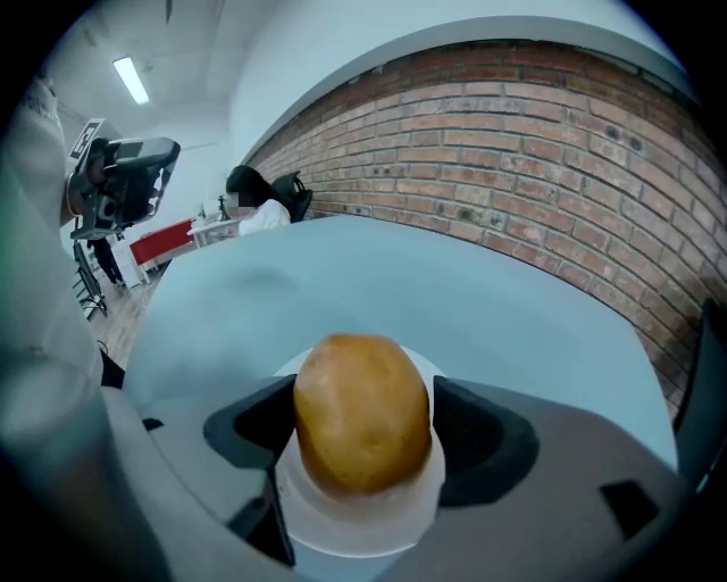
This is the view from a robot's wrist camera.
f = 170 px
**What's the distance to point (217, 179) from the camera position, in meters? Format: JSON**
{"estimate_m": 2.312}

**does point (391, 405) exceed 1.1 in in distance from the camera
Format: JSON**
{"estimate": true}

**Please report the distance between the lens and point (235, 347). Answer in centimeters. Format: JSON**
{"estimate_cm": 16.4}

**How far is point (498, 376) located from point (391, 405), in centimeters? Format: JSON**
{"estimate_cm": 15.0}

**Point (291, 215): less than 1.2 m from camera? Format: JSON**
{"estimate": true}

